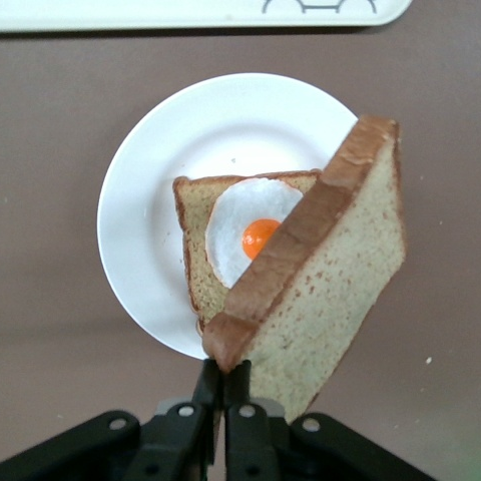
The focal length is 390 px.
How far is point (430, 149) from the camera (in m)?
0.340
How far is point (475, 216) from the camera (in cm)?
36.9
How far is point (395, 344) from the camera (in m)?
0.394
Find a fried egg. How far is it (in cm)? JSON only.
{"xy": [254, 233], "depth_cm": 28.4}
